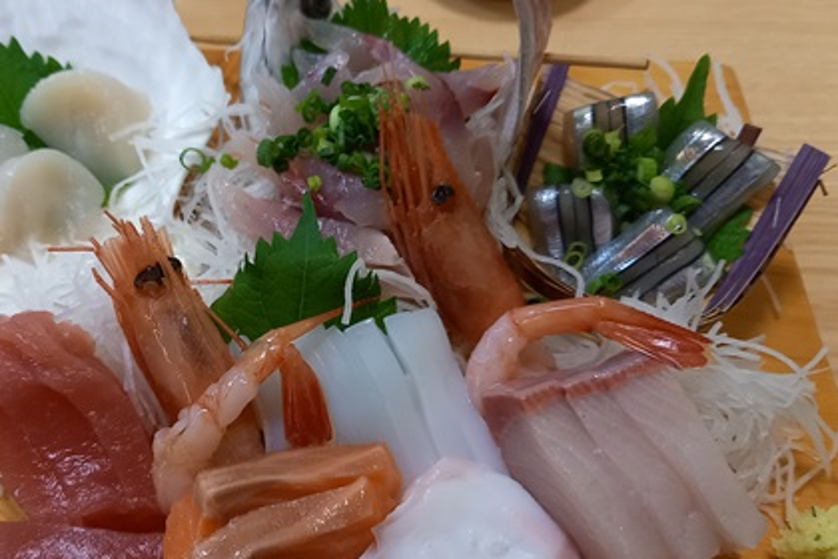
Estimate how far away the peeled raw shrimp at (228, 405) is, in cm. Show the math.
Edge pixels: (336, 310), (164, 510)
Actual span ≈ 6.3 cm
Span in pixels = √((336 - 164)² + (510 - 310)²) = 264 px
Focal length ≈ 920 px
Distance from the camera = focal length × actual span / span in pixels = 920 × 6.3 / 264 = 22.0 cm
